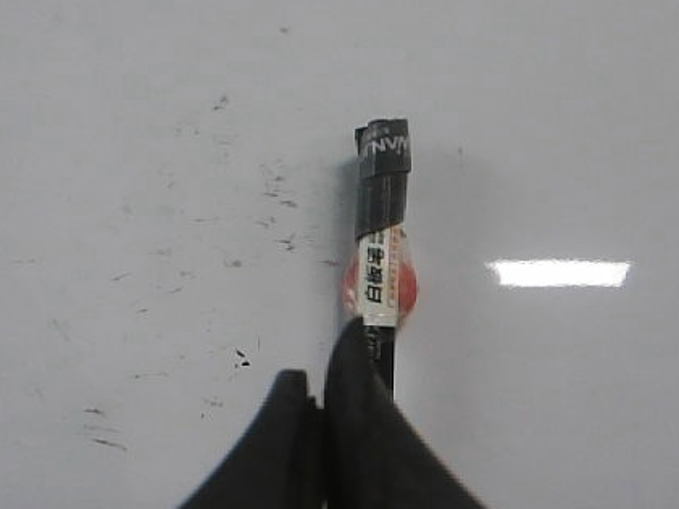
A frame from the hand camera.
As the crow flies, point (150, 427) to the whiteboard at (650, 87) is 9.9 in.
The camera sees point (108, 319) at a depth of 12.6 in.
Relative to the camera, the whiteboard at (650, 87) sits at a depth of 13.2 in.
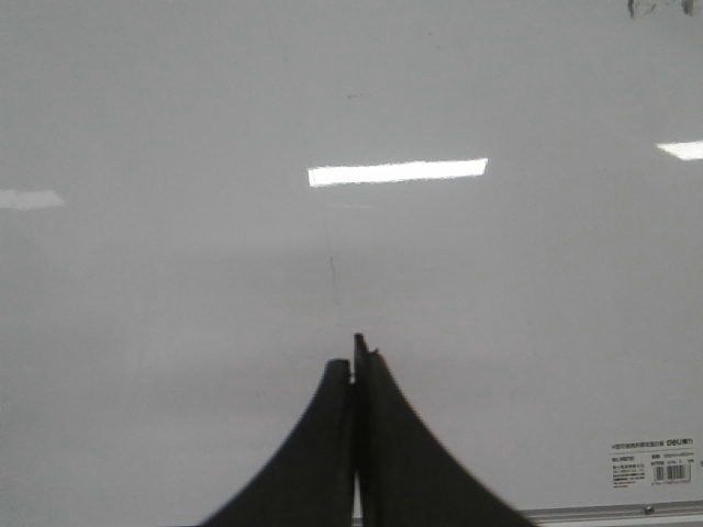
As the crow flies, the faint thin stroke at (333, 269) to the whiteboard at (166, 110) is 5.3 in.
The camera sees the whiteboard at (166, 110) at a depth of 12.4 in.
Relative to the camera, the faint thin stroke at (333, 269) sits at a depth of 12.4 in.
